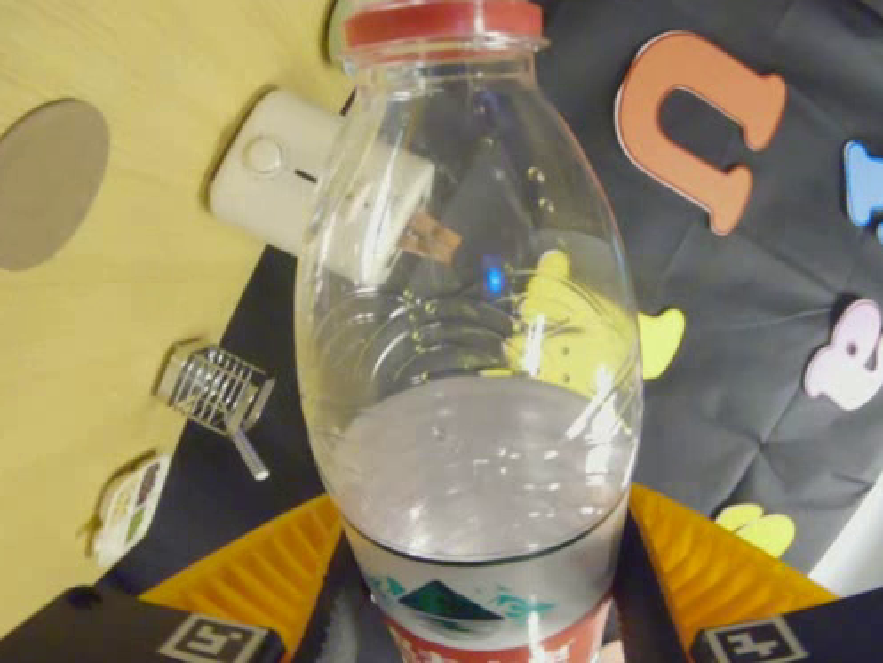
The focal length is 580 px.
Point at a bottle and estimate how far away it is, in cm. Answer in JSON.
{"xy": [473, 311], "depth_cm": 9.0}
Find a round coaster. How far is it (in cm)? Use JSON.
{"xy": [39, 183], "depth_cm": 23.3}
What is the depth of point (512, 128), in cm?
9.2
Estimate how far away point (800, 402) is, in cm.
100.6
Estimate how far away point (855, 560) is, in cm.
126.5
